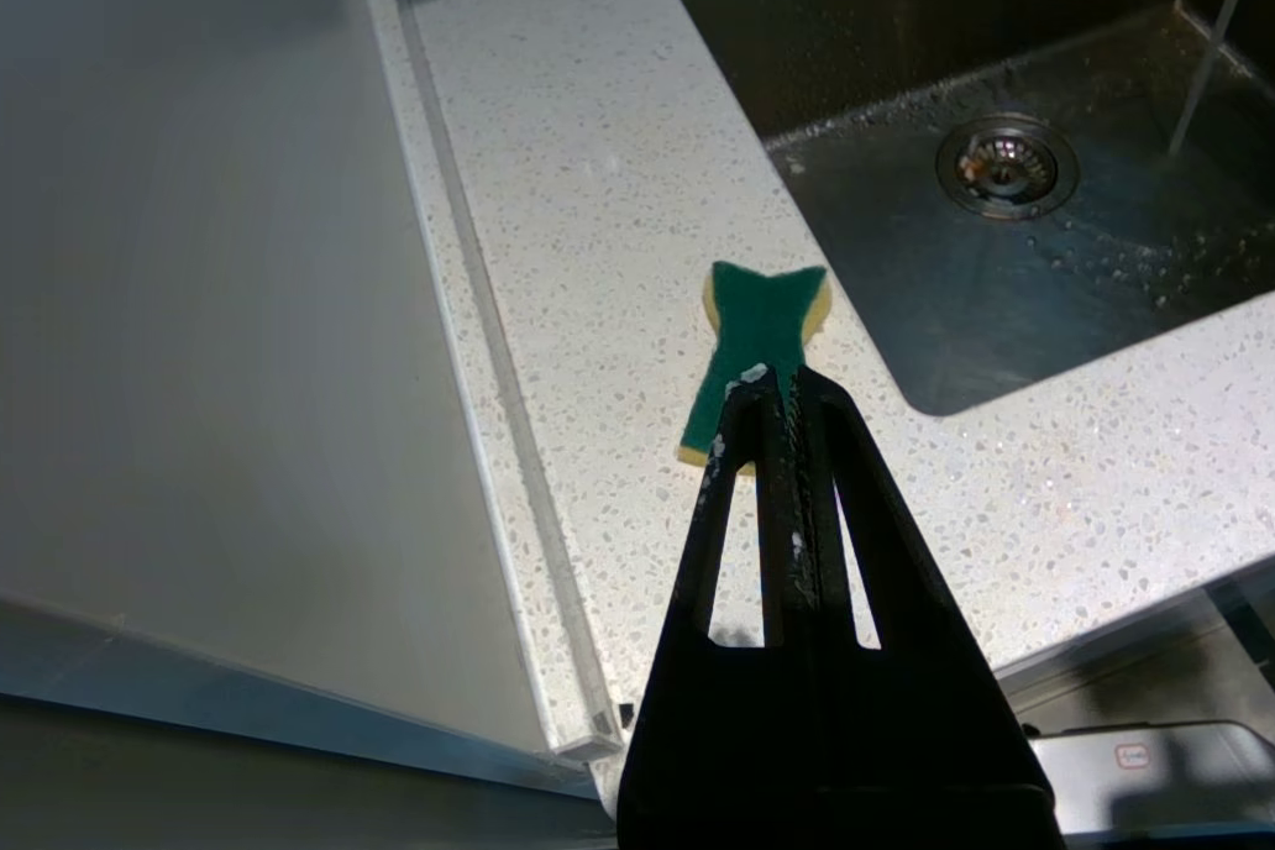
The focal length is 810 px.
width of the round drain in scene:
0.118 metres
the round drain z distance from camera:
0.693 metres
